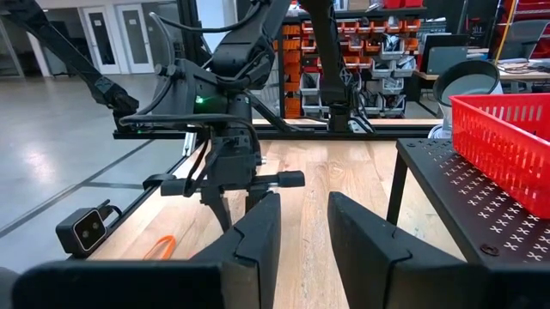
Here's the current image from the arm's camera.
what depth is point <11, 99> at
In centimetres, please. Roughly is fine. 530 cm.
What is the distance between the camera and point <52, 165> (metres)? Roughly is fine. 2.67 m.
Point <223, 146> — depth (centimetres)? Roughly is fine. 33 cm.
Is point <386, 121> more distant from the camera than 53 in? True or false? False.
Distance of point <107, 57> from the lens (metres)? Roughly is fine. 5.13 m.
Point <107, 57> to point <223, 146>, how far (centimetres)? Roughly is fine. 598 cm.
